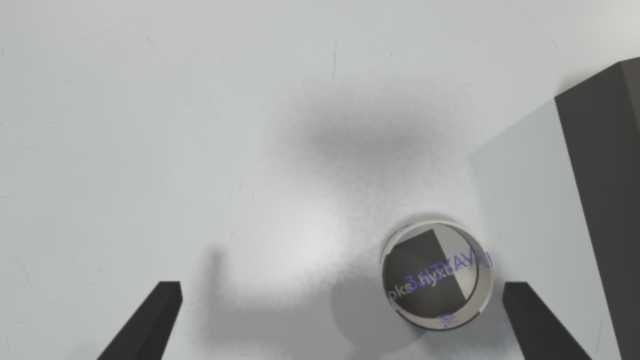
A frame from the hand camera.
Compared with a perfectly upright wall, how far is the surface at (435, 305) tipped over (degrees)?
90 degrees
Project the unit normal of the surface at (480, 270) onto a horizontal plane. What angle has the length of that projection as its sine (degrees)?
87 degrees
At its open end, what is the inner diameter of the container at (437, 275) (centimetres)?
4.0 centimetres
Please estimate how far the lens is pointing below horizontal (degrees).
85 degrees
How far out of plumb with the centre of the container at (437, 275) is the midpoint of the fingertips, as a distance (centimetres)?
3.7 centimetres
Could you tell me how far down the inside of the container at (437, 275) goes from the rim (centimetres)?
2.0 centimetres
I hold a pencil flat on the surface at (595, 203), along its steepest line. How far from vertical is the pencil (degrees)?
0 degrees
